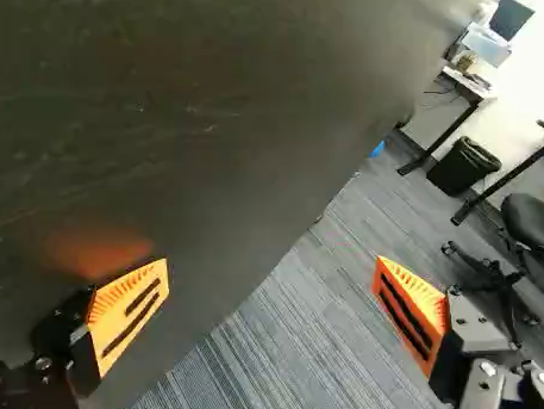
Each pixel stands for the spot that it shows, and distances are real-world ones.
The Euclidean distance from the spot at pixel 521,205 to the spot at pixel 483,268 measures 0.5 m.
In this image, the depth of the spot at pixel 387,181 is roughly 2.2 m.
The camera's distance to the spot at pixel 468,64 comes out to 2.3 m.
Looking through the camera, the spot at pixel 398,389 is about 1.1 m away.
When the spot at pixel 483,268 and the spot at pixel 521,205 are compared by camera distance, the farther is the spot at pixel 483,268.
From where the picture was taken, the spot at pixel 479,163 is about 2.3 m away.
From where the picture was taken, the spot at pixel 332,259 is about 1.4 m away.
